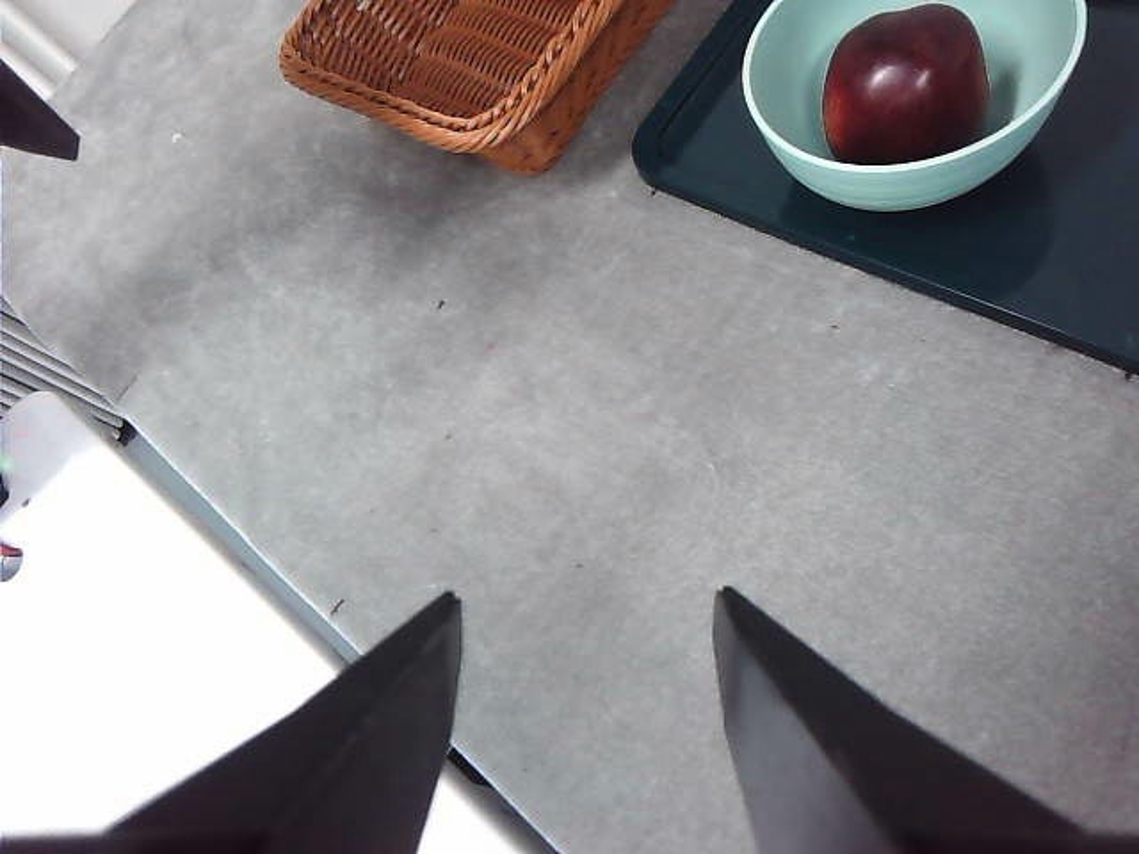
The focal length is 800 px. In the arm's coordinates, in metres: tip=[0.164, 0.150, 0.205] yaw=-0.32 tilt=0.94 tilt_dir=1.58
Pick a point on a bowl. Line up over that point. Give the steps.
Bowl: pixel (783, 130)
Going straight down, the gripper lands at: (799, 753)
Error right in the picture: about 0.031 m
Error up in the picture: about 0.231 m
Picture right, in the arm's axes = (cos(yaw), sin(yaw)) = (cos(-0.32), sin(-0.32)) = (0.949, -0.315)
Picture up, in the arm's axes = (-sin(yaw), cos(yaw)) = (0.315, 0.949)
Move = error right * picture right + error up * picture up = 0.031 * (0.949, -0.315) + 0.231 * (0.315, 0.949) = (0.102, 0.209) m
Target = tip + move = (0.164, 0.150) + (0.102, 0.209) = (0.266, 0.359) m
Distance to move = sqrt(0.102^2 + 0.209^2) = 0.233 m
Lined up before the move (within 0.02 m)? 0.233 >= 0.02, so no
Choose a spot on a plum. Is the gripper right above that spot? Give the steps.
Plum: pixel (906, 84)
Going straight down, the gripper lands at: (799, 753)
Error right in the picture: about 0.077 m
Error up in the picture: about 0.216 m
Picture right, in the arm's axes = (cos(yaw), sin(yaw)) = (cos(-0.32), sin(-0.32)) = (0.949, -0.315)
Picture up, in the arm's axes = (-sin(yaw), cos(yaw)) = (0.315, 0.949)
Move = error right * picture right + error up * picture up = 0.077 * (0.949, -0.315) + 0.216 * (0.315, 0.949) = (0.141, 0.181) m
Target = tip + move = (0.164, 0.150) + (0.141, 0.181) = (0.305, 0.331) m
Distance to move = sqrt(0.141^2 + 0.181^2) = 0.229 m
Lined up (within 0.02 m)? 0.229 >= 0.02, so no
